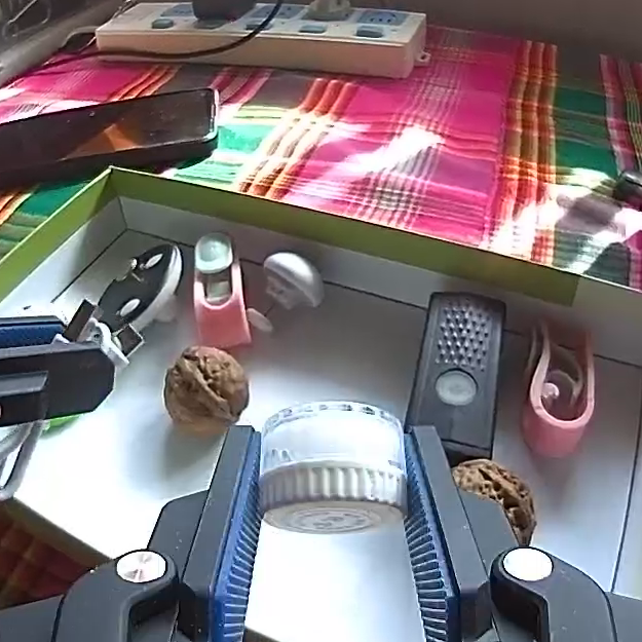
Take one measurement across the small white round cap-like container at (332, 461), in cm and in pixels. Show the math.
Real size: about 2.5 cm
Opposite edges: (260, 470), (404, 465)
Size in the image = sqrt((404 - 260)^2 + (470 - 465)^2) = 144 px
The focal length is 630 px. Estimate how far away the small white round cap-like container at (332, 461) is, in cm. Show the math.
Distance from the camera = focal length * real size / size in the image = 630 * 2.5 / 144 = 10.9 cm
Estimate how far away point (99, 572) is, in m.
0.076
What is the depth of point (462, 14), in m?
0.514
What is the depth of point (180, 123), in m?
0.350
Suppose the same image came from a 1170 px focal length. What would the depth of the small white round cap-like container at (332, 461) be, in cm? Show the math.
Distance from the camera = focal length * real size / size in the image = 1170 * 2.5 / 144 = 20.3 cm
